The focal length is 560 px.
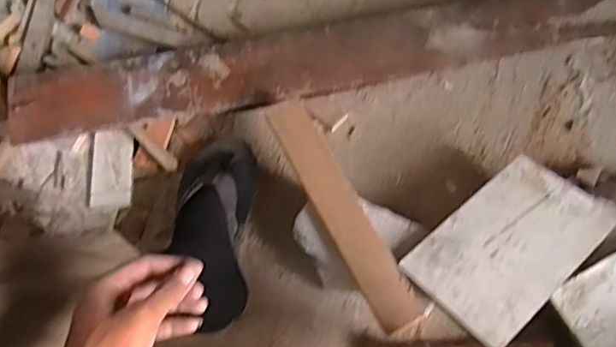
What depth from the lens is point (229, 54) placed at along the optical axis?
86.2 cm

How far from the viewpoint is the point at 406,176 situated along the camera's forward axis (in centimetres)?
82.1

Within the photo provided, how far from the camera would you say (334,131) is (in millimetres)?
851

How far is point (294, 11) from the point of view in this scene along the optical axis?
959 millimetres

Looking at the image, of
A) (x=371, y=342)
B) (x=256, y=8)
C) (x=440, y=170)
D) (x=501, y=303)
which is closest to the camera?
(x=501, y=303)

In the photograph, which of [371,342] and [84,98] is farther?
[84,98]

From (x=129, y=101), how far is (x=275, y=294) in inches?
13.84

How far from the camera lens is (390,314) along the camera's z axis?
0.66 meters

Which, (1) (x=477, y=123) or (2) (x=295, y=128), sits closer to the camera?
(2) (x=295, y=128)

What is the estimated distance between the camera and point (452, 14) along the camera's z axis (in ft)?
2.95

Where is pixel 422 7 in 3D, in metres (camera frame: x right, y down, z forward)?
(0.189, -0.275, 0.920)

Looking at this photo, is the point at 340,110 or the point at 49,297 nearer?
the point at 49,297

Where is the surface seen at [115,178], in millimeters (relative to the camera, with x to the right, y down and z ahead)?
(-277, 7, 818)

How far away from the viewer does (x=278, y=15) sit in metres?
0.96

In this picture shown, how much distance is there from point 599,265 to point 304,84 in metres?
0.47

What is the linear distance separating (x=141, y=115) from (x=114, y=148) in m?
0.07

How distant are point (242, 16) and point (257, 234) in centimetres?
39.4

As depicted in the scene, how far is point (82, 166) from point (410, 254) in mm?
499

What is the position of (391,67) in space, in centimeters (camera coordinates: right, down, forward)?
(12.8, -16.3, 85.2)

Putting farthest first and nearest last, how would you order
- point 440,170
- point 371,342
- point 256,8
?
point 256,8 > point 440,170 > point 371,342

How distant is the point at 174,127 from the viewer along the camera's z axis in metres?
0.86

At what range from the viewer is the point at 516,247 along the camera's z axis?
678mm

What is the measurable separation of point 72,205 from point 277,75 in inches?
13.83
